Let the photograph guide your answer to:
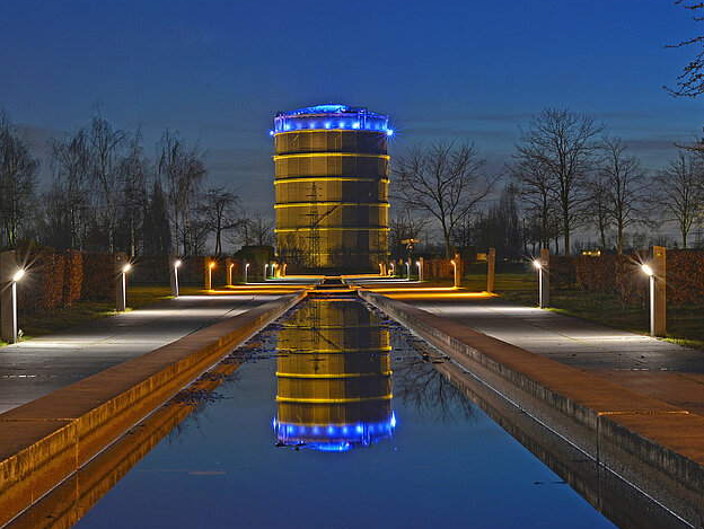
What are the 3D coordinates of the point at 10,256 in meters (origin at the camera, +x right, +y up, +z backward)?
(-5.83, 0.14, -18.16)

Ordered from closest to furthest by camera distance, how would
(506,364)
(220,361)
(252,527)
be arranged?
(252,527)
(506,364)
(220,361)

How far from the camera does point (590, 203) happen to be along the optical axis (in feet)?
182

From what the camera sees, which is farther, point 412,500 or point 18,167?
point 18,167

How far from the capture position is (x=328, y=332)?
22.6 meters

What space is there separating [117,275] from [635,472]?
21.9m

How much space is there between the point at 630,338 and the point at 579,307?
1005cm

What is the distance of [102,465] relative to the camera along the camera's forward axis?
29.0 ft

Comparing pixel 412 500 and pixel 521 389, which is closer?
pixel 412 500

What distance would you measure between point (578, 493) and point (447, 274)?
149 feet

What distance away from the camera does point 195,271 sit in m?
52.5

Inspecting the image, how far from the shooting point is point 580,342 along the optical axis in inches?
681

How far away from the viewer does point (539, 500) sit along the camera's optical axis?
750 centimetres

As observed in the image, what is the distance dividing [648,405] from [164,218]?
211 ft

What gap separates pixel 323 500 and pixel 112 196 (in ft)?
203

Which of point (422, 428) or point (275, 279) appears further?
point (275, 279)

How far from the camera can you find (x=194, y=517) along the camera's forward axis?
7.05 m

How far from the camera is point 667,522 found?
6833 mm

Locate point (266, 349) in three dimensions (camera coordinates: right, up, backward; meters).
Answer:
(-1.52, -1.51, -18.88)

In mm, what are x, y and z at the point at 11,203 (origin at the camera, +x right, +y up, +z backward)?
(-19135, 3443, -59671)

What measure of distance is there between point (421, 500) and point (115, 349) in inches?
416

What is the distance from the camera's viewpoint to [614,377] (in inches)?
489

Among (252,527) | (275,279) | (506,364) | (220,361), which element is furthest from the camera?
(275,279)
